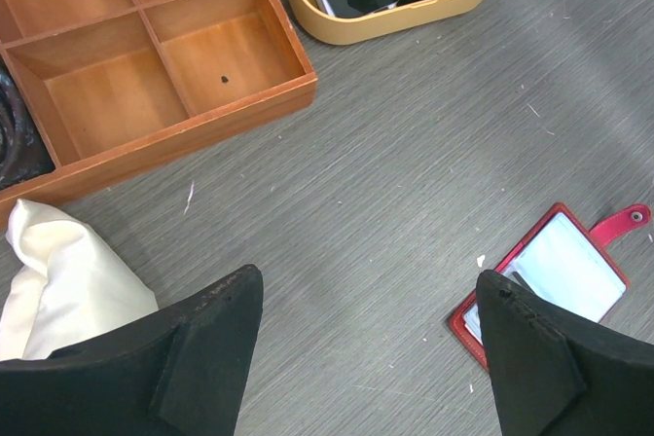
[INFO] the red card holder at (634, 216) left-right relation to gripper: right
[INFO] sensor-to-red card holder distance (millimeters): 377
